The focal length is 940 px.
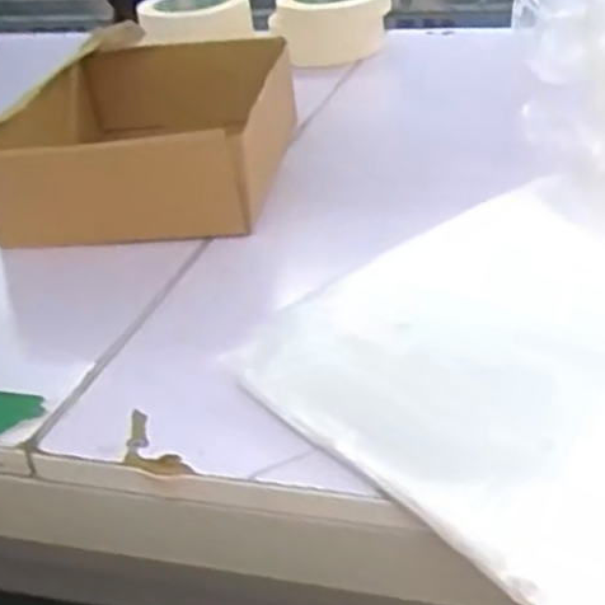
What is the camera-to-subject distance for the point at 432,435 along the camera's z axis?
38.6cm

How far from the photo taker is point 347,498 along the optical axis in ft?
1.276

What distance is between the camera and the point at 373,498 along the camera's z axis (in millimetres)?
385

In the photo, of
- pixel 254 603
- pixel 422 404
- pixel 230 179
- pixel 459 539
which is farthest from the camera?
pixel 254 603

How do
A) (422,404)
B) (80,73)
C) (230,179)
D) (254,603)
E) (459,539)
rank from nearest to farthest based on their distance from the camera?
(459,539)
(422,404)
(230,179)
(80,73)
(254,603)

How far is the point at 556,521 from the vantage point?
0.344 metres

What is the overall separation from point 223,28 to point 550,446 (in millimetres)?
659

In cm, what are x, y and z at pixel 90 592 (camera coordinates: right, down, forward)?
(-19.9, 27.5, 91.0)

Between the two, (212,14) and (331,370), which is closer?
(331,370)

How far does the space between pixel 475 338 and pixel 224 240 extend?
0.722 feet

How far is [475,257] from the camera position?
465 millimetres

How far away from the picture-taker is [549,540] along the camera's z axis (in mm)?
339

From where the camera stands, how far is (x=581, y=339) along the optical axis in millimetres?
407

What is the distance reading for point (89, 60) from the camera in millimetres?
705

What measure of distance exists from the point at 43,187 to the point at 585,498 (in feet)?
1.296

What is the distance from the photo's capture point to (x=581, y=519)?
1.119ft

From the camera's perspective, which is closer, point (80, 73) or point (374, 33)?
point (80, 73)

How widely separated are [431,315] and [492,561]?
12.6 cm

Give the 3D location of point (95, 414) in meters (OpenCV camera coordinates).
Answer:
(-0.100, 0.055, 0.466)

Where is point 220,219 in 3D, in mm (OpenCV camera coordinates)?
(-52, -54, 604)

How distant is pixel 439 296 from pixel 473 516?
0.119 metres

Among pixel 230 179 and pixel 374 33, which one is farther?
pixel 374 33

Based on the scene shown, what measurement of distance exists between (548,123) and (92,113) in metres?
0.364
